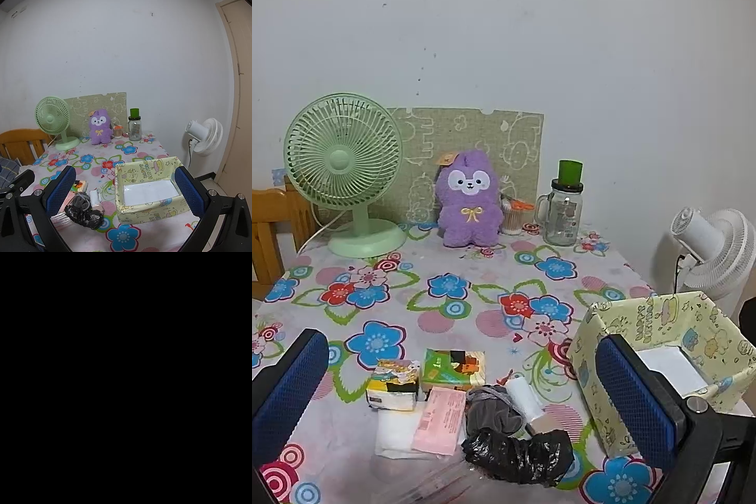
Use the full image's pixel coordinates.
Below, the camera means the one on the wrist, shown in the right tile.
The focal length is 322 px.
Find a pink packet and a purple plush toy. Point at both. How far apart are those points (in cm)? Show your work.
Pink packet: at (440, 421), depth: about 27.5 cm
Purple plush toy: at (469, 199), depth: about 67.7 cm
Difference in the image plane: about 26.3 cm
Depth difference = 67.7 - 27.5 = 40.2 cm
Distance = sqrt(difference in the image plane^2 + depth difference^2) = sqrt(26.3^2 + 40.2^2) = 48.0 cm
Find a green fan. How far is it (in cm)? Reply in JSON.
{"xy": [346, 178], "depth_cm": 52.7}
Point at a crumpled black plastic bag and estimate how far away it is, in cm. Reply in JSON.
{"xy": [518, 454], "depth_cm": 24.2}
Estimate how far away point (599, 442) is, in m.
0.271
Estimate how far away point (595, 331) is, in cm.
31.6
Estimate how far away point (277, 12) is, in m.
0.546
